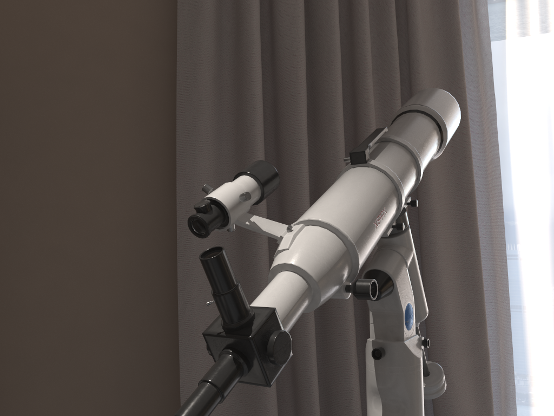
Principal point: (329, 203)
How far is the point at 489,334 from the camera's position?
1.48 metres

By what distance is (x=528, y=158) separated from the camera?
5.63ft

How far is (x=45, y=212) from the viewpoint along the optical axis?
4.00 ft

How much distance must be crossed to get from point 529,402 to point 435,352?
545mm

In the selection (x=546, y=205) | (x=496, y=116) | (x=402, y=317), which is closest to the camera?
(x=402, y=317)

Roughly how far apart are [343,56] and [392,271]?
0.96 metres

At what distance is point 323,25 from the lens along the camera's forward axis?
1390 millimetres

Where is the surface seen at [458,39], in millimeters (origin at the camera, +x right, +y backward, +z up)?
(417, -1533, 526)

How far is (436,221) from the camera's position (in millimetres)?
1403

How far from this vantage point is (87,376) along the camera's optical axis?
1220 millimetres

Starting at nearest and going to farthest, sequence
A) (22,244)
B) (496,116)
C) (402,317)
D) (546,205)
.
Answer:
(402,317), (22,244), (496,116), (546,205)

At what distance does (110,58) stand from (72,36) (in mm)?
107

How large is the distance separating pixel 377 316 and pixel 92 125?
967 mm

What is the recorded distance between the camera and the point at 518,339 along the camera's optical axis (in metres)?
1.65

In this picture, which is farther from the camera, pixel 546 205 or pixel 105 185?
pixel 546 205

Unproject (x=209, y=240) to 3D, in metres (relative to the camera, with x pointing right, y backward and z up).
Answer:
(-0.32, -1.26, -0.10)

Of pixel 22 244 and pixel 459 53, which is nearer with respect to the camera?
pixel 22 244

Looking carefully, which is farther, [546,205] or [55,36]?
[546,205]

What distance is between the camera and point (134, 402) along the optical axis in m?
1.25

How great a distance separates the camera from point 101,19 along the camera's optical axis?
131 cm

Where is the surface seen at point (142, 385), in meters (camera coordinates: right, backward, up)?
(-0.50, -1.26, -0.48)

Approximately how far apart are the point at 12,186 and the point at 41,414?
1.87 ft

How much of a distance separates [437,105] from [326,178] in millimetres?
495
